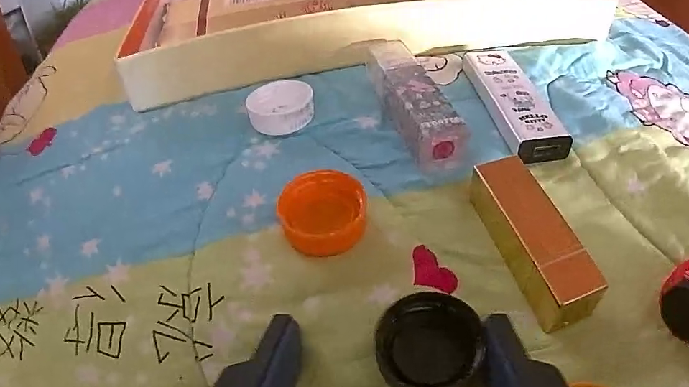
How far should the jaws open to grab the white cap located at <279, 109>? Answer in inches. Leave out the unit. 1.2
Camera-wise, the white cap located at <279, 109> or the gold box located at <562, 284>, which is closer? gold box
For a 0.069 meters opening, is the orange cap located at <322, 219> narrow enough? yes
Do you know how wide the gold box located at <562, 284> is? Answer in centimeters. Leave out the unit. 2.4
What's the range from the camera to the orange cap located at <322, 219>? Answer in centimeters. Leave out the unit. 14.9
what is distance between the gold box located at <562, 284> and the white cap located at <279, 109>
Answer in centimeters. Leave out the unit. 13.5
